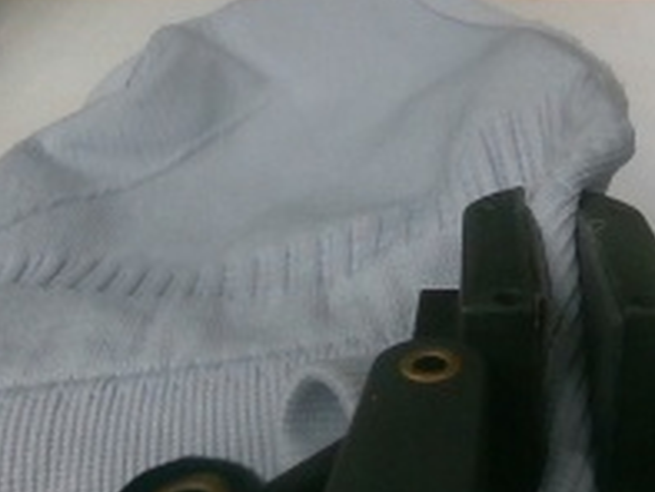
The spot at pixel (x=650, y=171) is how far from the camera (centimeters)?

Maybe 28.2 cm.

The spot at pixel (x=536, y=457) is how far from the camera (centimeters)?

Maybe 7.7 cm.

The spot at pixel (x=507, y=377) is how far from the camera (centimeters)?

Maybe 7.6 cm.

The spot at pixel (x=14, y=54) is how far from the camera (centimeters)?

Maybe 49.1 cm.

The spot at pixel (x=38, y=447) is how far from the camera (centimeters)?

Maybe 16.4 cm.

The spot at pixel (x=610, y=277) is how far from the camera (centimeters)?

Maybe 8.1 cm.

